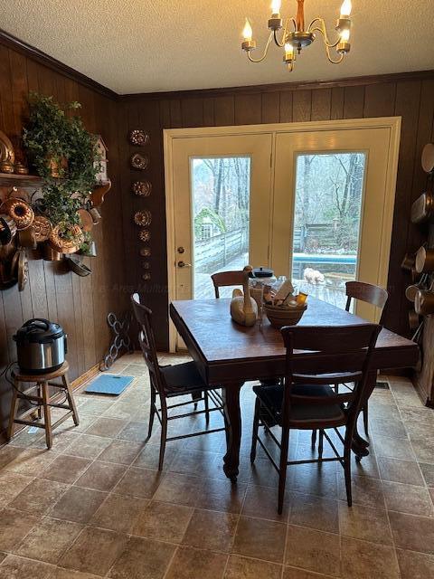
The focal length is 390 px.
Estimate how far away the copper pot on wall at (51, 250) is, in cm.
263.7
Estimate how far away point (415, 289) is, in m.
3.06
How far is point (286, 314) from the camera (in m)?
2.12
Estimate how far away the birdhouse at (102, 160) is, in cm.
308.2
